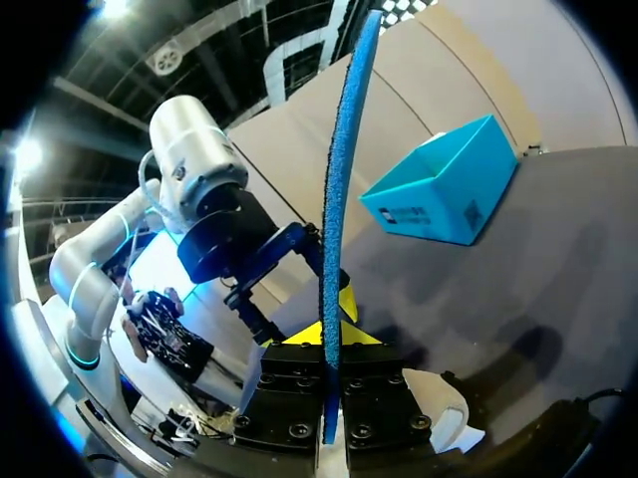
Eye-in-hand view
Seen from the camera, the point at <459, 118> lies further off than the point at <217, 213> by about 1.27 metres.
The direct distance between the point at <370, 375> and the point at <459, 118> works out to 2.14 metres.
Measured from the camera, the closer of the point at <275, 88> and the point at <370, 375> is the point at <370, 375>.
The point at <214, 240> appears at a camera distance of 0.13 metres.
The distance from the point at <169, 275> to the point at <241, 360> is 1.18 metres.
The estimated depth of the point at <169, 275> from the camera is 1.54 metres.
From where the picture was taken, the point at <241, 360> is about 1.88 metres away.
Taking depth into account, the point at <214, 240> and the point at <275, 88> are 6.02 metres apart.
